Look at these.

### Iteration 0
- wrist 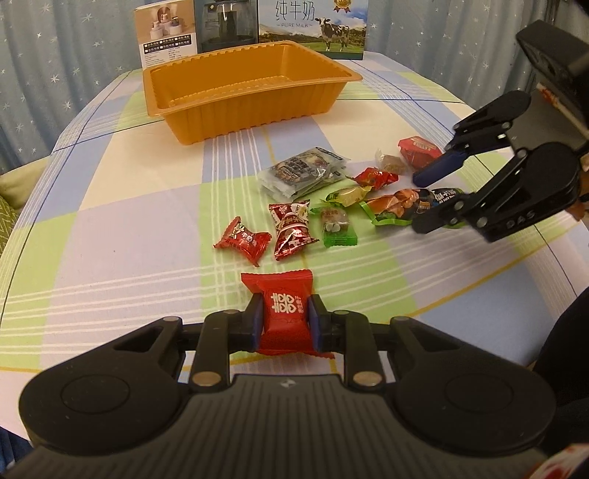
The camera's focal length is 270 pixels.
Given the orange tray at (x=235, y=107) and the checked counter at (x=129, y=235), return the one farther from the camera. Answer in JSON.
{"answer": "orange tray"}
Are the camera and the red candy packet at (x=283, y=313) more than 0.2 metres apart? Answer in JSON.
{"answer": false}
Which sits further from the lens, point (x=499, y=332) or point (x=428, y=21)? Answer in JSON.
{"answer": "point (x=428, y=21)"}

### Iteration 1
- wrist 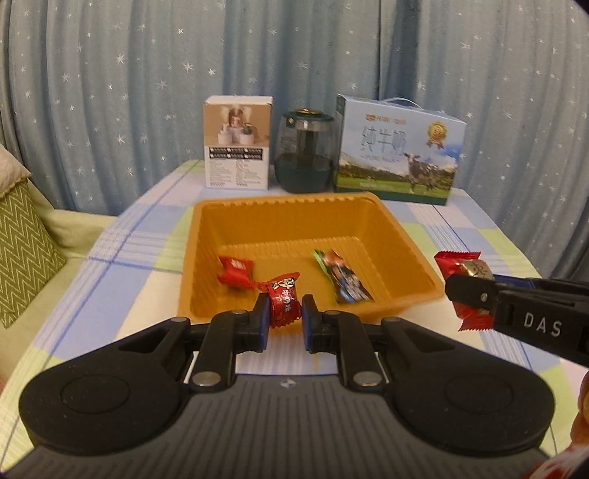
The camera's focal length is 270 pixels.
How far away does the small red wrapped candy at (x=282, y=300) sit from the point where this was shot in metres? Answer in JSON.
{"answer_m": 0.151}
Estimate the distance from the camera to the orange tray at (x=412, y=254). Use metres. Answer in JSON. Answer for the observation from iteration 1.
{"answer_m": 0.313}

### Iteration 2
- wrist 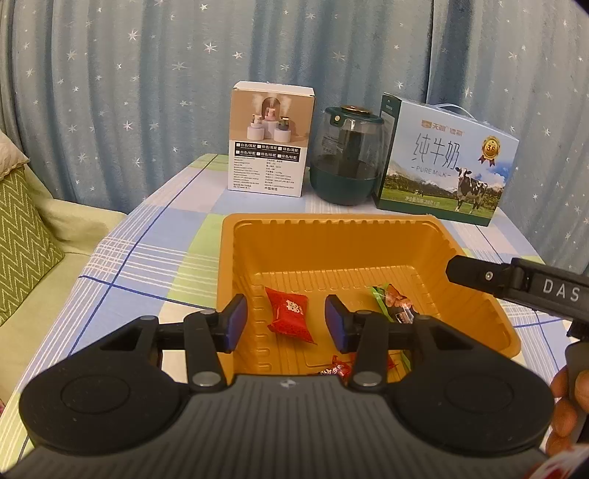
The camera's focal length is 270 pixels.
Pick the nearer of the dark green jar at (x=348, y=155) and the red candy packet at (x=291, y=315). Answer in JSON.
{"answer": "red candy packet"}
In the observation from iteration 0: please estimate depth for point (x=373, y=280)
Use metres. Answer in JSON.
{"answer_m": 0.195}
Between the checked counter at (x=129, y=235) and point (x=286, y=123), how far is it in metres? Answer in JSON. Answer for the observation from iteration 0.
{"answer_m": 0.239}

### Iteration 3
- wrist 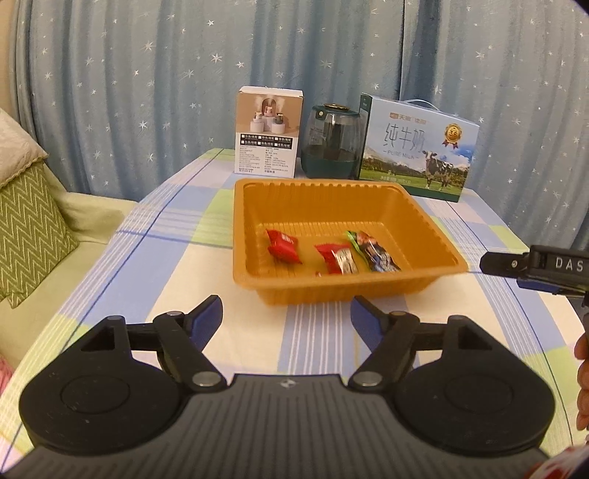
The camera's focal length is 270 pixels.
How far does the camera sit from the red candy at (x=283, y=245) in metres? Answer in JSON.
{"answer_m": 0.341}

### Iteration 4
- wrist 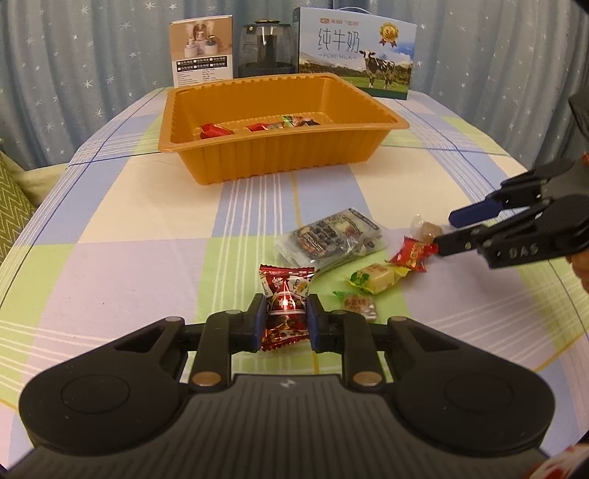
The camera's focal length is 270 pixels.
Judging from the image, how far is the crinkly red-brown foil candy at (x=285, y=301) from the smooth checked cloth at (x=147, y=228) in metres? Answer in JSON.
{"answer_m": 0.164}

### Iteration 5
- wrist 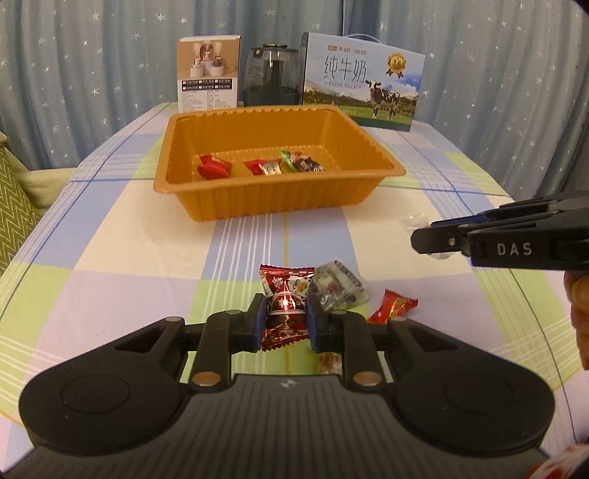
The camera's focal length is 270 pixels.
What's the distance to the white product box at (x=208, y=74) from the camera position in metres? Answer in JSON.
{"answer_m": 0.494}
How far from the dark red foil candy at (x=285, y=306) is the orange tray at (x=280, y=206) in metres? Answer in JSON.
{"answer_m": 0.174}
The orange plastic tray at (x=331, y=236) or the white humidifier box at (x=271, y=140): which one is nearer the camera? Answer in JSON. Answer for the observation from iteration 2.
{"answer": "orange plastic tray"}
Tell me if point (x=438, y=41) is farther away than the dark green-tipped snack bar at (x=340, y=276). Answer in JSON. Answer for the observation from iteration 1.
{"answer": true}
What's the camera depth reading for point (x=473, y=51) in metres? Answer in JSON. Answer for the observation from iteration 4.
{"answer_m": 0.609}
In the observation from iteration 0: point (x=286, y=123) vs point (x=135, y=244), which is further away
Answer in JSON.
{"answer": "point (x=286, y=123)"}
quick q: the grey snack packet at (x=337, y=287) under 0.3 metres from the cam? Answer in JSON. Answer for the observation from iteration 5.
{"answer": true}
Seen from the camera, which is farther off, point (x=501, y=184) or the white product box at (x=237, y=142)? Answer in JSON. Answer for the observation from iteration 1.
{"answer": "point (x=501, y=184)"}
